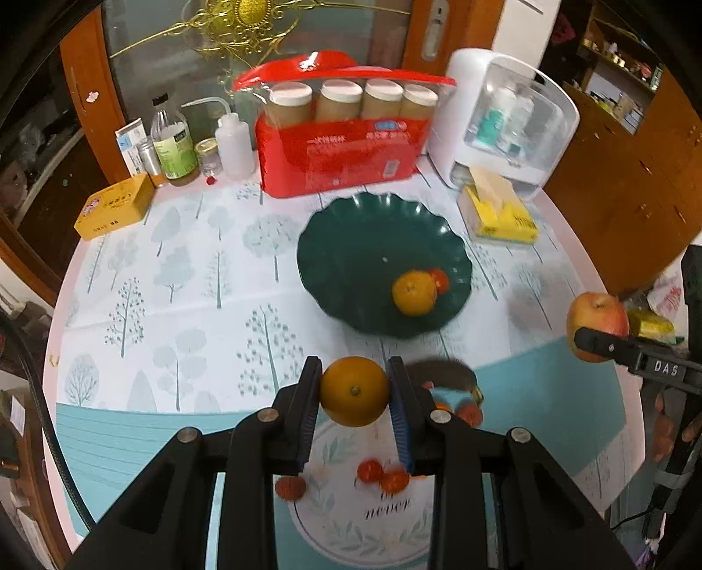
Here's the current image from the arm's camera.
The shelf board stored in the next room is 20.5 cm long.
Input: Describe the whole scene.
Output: A black gripper holds a round orange fruit over a table covered with a white and teal cloth printed with trees. A dark green wavy-edged plate with fruit sits near the middle, and bottles, a red package and a white container stand along the back. On the right, another dark gripper holds a reddish-yellow fruit that looks like an apple.
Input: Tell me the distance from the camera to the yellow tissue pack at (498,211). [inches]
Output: 14.6 inches
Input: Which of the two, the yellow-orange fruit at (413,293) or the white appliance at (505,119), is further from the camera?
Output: The white appliance
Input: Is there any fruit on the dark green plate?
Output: Yes, there is.
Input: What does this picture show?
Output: It shows a gripper holding an orange fruit above a table with a green plate, small fruits and various household items, while another gripper holds a reddish fruit at the right.
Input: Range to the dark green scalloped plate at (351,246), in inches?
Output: 14.9 inches
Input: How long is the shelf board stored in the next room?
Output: 20.5 cm
